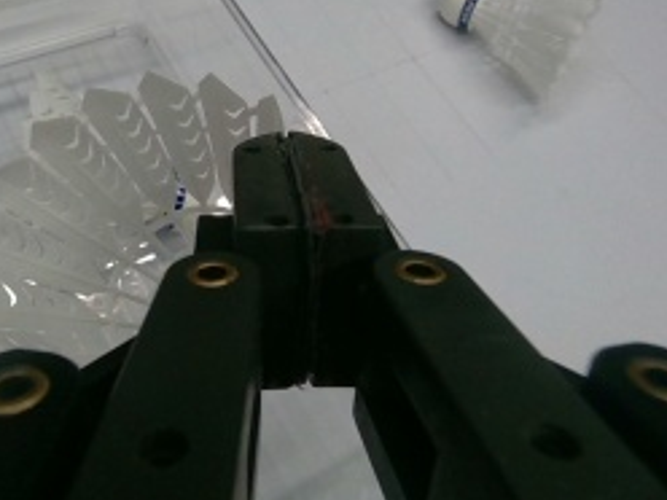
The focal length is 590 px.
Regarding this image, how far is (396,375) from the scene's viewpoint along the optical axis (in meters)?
0.08

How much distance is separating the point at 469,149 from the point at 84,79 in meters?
0.19

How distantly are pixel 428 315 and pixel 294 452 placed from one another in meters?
0.16

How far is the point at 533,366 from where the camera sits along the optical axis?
0.07 m

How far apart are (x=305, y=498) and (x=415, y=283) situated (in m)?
0.16

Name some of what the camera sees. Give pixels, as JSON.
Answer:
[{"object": "white feather shuttlecock", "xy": [84, 208]}]

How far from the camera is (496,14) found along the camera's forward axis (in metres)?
0.32

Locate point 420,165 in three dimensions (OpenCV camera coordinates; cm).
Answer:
(4.2, -4.2, 29.4)

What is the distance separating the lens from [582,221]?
1.018 feet

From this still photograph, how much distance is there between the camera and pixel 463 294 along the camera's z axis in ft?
0.26

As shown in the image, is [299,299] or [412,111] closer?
[299,299]

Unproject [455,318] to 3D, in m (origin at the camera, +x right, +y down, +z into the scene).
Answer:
(0.014, 0.008, 0.074)

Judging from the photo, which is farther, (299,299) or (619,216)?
(619,216)

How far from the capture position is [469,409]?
0.194 ft

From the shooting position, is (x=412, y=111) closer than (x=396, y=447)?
No

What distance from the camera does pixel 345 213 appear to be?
9.4 cm

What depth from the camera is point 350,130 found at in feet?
0.95

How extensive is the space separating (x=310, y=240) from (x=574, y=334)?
0.734 ft
